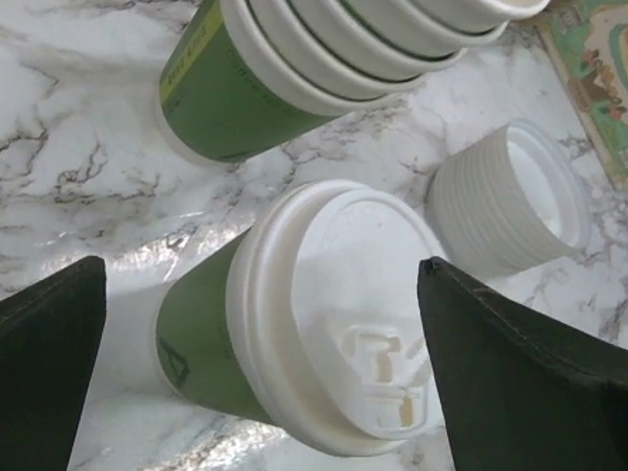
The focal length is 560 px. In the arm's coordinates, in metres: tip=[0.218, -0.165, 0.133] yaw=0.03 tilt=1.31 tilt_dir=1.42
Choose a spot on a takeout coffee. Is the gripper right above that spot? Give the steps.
Takeout coffee: pixel (303, 337)
Going straight down, the gripper lands at: (240, 280)
Gap right in the picture ≈ 0.015 m
Gap up in the picture ≈ -0.015 m
Picture right, in the arm's axes = (cos(yaw), sin(yaw)) = (cos(0.03), sin(0.03)) = (1.000, 0.030)
Picture up, in the arm's axes = (-sin(yaw), cos(yaw)) = (-0.030, 1.000)
Move = gap right × picture right + gap up × picture up = 0.015 × (1.000, 0.030) + (-0.015) × (-0.030, 1.000) = (0.015, -0.015) m
Target = tip + move = (0.218, -0.165) + (0.015, -0.015) = (0.233, -0.180) m
Distance to move = √(0.015² + (-0.015)²) = 0.021 m
Lined up (within 0.02 m)? 0.021 ≥ 0.02, so no
